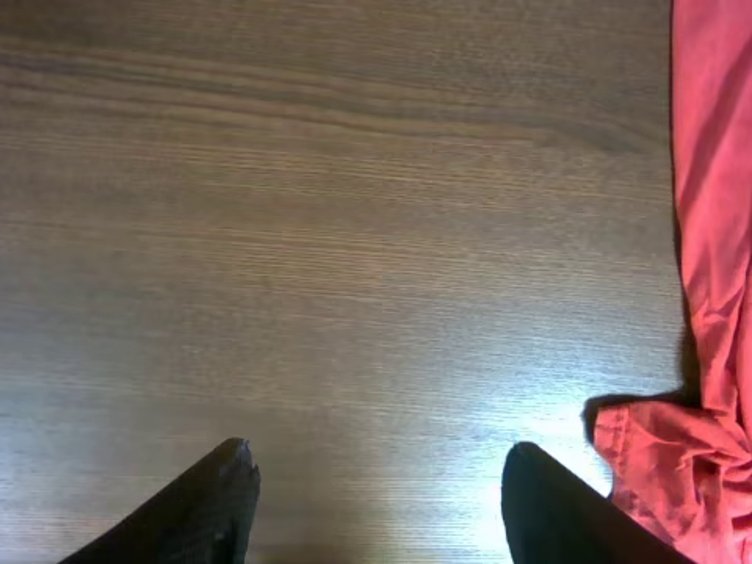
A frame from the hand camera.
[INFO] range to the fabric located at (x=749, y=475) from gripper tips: 34.2 cm
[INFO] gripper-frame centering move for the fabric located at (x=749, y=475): right: 23.7 cm, then down: 17.6 cm
